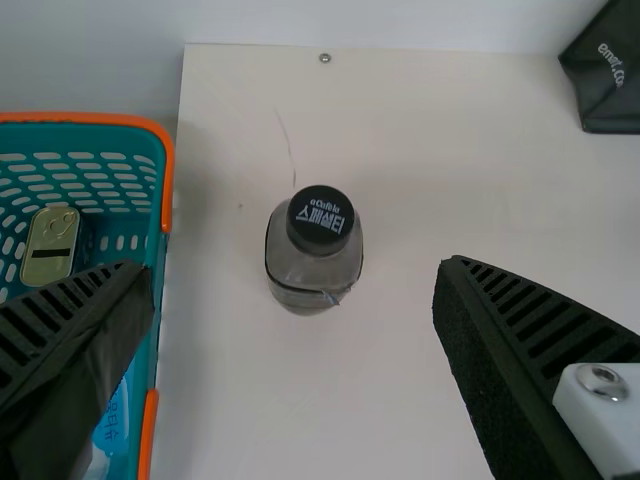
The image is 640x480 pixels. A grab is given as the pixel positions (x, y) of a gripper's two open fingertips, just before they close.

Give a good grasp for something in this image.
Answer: [[266, 212], [370, 233]]

